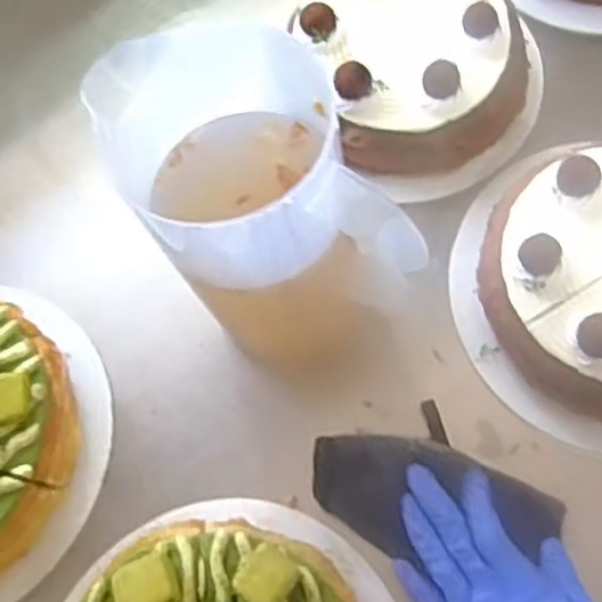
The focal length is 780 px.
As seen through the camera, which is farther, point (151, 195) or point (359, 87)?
point (359, 87)

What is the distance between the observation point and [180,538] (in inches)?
17.78

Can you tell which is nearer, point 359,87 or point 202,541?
point 202,541

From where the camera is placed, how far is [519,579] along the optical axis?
0.44m

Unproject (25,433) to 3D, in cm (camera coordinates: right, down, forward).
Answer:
(-15.5, 7.3, 47.9)

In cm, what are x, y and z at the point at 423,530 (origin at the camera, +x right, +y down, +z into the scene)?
(7.1, 12.8, 46.3)

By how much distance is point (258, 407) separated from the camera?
526 mm

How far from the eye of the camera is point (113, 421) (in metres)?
0.54

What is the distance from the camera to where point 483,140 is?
534 millimetres

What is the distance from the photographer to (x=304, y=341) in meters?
0.53

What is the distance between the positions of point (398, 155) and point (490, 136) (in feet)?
0.23

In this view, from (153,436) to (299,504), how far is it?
104mm

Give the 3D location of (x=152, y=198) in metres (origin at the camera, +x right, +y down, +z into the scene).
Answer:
(-0.076, -0.054, 0.412)

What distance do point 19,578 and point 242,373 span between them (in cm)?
17.1

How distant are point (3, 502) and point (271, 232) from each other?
0.24m

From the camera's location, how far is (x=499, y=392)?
503mm

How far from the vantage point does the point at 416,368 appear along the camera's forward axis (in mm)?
522

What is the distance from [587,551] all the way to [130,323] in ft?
1.07

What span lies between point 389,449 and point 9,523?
21.5 cm

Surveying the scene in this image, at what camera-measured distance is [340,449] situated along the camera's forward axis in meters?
0.47
